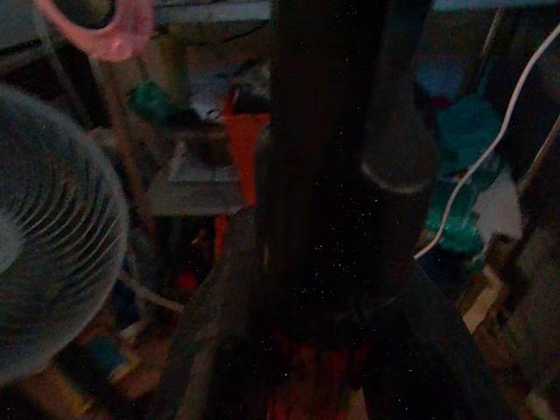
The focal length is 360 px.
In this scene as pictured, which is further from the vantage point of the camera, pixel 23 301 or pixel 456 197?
pixel 456 197

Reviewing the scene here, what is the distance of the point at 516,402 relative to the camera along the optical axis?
0.854 m

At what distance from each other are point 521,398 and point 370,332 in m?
1.042

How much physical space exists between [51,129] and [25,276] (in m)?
0.126

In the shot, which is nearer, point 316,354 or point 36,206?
point 316,354

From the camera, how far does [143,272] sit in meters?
0.855

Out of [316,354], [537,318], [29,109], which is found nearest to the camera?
[316,354]

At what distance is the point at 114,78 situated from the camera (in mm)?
574

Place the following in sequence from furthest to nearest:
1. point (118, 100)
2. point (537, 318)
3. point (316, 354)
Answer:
point (537, 318), point (118, 100), point (316, 354)

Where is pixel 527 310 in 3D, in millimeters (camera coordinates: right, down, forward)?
(554, 224, 801)

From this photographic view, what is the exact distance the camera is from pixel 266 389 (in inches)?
2.49

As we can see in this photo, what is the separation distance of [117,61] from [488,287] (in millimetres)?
871

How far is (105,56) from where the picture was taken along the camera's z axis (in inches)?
19.64

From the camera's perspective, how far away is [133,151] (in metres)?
0.697

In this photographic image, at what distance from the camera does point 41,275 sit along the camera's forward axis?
1.021 feet

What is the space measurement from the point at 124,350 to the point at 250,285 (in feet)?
3.570

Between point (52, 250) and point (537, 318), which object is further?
point (537, 318)

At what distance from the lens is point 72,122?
0.300m

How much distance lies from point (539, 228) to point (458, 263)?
22.8 cm

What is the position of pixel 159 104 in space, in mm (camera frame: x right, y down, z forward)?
(-236, -206, 690)

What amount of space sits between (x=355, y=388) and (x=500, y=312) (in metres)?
0.985

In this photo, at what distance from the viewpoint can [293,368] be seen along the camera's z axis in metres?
0.066

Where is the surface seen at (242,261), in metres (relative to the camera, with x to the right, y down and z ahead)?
(-0.007, 0.009, 0.066)
